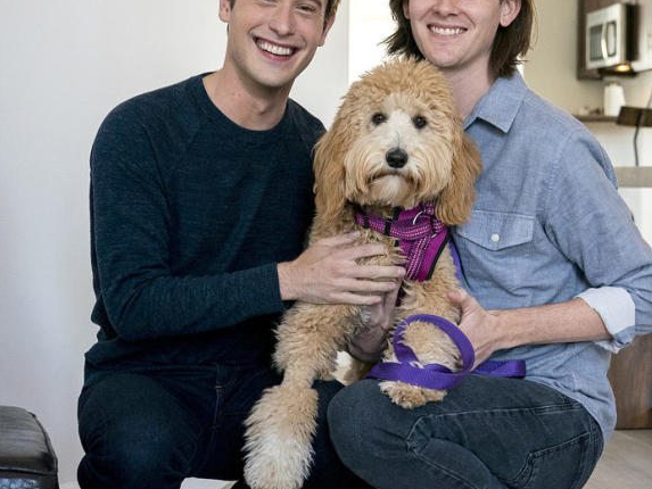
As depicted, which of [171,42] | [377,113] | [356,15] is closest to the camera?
[377,113]

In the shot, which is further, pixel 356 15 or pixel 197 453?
pixel 356 15

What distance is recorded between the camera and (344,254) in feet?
6.01

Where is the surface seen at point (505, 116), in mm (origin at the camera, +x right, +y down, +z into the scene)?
(278, -198, 1964)

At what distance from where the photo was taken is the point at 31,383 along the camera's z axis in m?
2.59

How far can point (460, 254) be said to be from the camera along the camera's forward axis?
1.98 m

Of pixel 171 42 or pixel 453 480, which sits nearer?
pixel 453 480

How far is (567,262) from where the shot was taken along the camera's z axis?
6.45 feet

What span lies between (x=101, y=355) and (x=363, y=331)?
0.44 m

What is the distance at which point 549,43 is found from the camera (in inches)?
413

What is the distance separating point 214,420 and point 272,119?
0.49 meters

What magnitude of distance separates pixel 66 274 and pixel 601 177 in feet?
3.88

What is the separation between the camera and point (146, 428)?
1.91 m

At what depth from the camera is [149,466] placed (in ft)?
6.26

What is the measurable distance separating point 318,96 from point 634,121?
9.97 feet

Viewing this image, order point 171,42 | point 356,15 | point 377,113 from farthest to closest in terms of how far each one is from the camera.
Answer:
point 356,15
point 171,42
point 377,113

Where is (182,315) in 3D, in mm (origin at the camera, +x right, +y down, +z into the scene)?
(-211, 105, 1890)

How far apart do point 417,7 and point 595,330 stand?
566 millimetres

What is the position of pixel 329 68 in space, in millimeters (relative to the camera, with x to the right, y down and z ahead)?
(14, -683, 4967)

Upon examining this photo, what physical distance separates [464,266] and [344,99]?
1.09 feet

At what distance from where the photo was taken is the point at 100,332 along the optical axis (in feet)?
6.97

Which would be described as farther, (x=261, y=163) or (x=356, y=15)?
(x=356, y=15)

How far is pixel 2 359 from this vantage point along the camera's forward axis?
2536 mm
